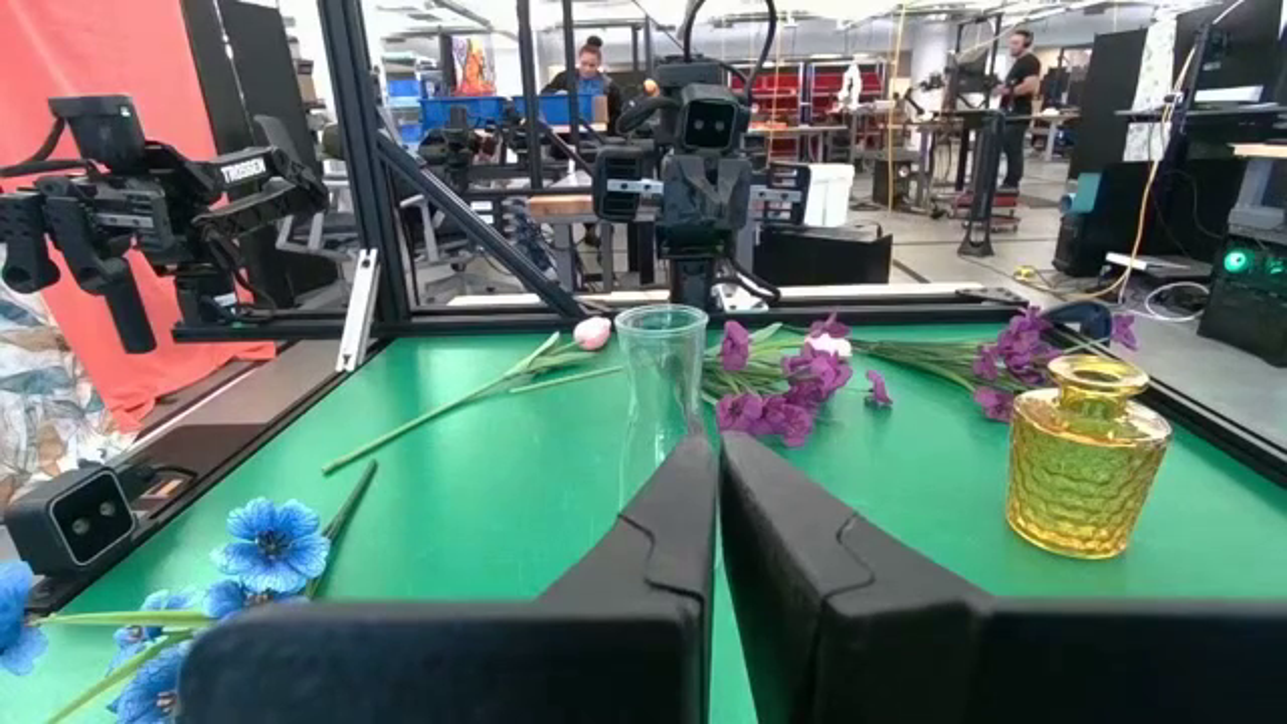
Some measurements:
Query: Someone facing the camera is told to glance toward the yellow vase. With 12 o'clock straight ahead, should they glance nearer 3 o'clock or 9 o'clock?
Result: 9 o'clock.
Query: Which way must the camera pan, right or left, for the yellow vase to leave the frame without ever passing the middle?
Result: Left.
